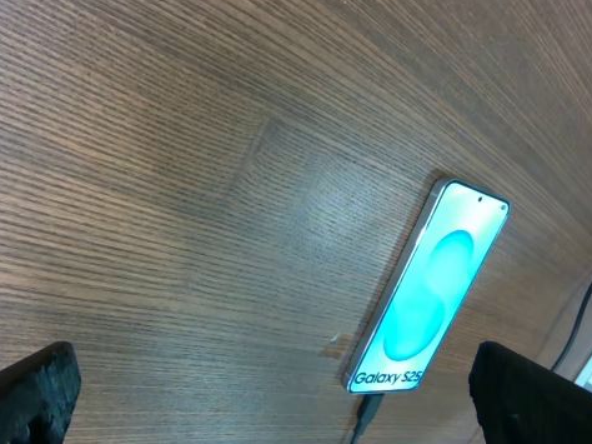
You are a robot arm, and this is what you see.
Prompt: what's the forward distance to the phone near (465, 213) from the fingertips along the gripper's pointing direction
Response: The phone near (465, 213) is 0.146 m ahead.

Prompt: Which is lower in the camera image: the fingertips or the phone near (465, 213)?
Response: In the camera image, the fingertips appear lower than the phone near (465, 213).

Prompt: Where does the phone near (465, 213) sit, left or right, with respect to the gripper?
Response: I'd say right.

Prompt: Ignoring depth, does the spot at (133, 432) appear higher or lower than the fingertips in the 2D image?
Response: In the 2D image, the spot at (133, 432) appears lower than the fingertips.

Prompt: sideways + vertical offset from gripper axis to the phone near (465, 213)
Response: It's 0.111 m right and 0.029 m down in the gripper's frame.

